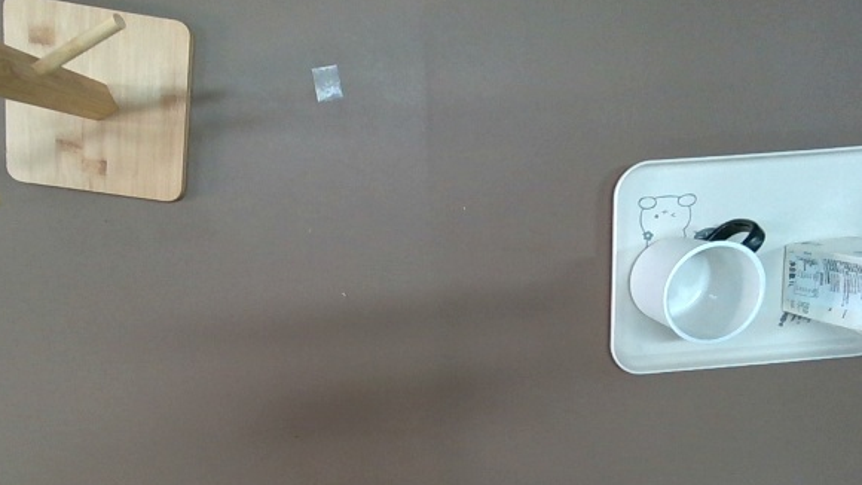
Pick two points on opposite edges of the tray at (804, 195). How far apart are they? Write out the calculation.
Physical span ≈ 22.1 cm
Opposite edges: (730, 157), (744, 365)
Span in the image = √((744 - 730)² + (365 - 157)²) = 208 px
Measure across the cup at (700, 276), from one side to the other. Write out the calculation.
Physical span ≈ 9.7 cm
Opposite edges: (691, 240), (718, 340)
Span in the image = √((718 - 691)² + (340 - 240)²) = 104 px
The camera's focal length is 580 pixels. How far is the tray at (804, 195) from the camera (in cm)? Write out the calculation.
Distance from the camera = focal length · physical span / span in the image = 580 · 22.1 / 208 = 61.6 cm
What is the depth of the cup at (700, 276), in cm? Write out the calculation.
Distance from the camera = focal length · physical span / span in the image = 580 · 9.7 / 104 = 54.1 cm
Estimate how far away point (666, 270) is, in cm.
52.1
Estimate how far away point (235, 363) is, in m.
0.597
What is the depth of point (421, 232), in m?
0.572
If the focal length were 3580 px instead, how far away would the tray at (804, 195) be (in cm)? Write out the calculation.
Distance from the camera = focal length · physical span / span in the image = 3580 · 22.1 / 208 = 380.4 cm
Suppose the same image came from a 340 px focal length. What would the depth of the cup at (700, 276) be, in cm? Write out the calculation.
Distance from the camera = focal length · physical span / span in the image = 340 · 9.7 / 104 = 31.7 cm
